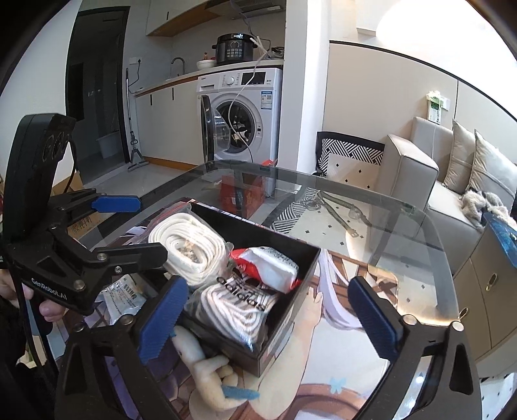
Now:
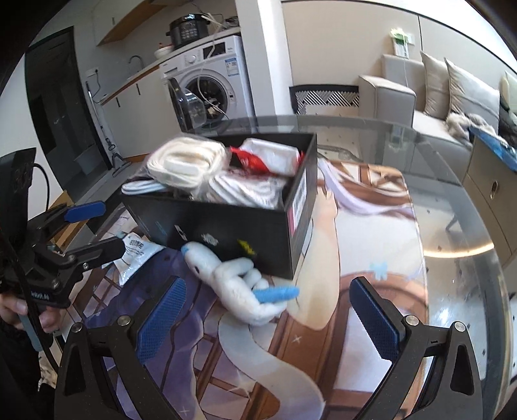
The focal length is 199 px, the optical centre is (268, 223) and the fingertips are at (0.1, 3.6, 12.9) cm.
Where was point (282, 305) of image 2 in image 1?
[243, 400]
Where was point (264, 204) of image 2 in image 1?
[245, 337]
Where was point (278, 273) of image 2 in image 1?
[248, 371]
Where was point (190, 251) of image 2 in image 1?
[176, 337]
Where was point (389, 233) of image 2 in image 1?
[359, 350]
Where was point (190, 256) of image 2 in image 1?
[176, 342]
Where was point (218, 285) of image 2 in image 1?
[195, 376]
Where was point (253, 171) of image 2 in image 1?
[247, 279]
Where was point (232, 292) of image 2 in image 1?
[205, 388]
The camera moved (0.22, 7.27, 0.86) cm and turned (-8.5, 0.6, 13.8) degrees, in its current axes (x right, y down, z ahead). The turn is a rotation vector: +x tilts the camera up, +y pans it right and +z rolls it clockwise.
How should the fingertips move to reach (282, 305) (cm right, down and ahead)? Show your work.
In image 1: (243, 400)
Lens distortion: too large to triangulate
Depth ≈ 12.6 cm
Right of the camera ≈ 1.0 cm
Down from the camera ≈ 5.5 cm
From the fingertips = (right, down, depth) - fingertips = (1.0, 5.5, 12.6) - (0.1, 3.6, 12.9) = (0.9, 1.9, -0.3) cm
Between the fingers? maybe
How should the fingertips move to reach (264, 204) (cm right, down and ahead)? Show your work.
In image 1: (245, 337)
Lens distortion: too large to triangulate
Depth ≈ 12.0 cm
Right of the camera = (x - centre x) · depth / focal length = (264 - 268) · 12.0 / 199 = -0.2 cm
Down from the camera = (y - centre y) · depth / focal length = (204 - 223) · 12.0 / 199 = -1.1 cm
From the fingertips = (right, down, depth) - fingertips = (-0.2, -1.1, 12.0) - (0.1, 3.6, 12.9) = (-0.3, -4.7, -0.9) cm
Between the fingers? no
